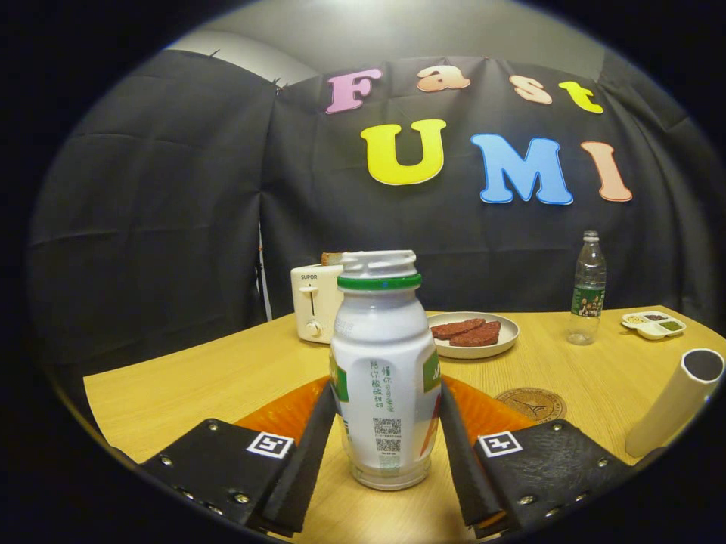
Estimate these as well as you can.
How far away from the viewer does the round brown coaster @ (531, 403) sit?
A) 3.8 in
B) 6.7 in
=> B
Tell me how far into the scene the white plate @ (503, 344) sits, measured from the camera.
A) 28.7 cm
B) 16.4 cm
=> A
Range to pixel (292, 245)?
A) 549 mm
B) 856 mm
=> B
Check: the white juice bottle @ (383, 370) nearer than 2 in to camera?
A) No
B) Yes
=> A
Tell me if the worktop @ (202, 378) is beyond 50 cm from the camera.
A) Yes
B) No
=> B
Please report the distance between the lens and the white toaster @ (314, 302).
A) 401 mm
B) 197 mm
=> A
